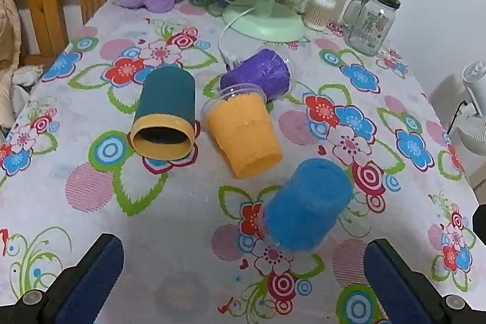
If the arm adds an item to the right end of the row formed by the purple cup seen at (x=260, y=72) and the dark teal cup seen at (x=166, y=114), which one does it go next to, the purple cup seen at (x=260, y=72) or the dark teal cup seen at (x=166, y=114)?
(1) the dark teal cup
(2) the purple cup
2
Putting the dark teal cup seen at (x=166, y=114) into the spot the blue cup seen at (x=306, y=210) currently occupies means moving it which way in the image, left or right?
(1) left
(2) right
2
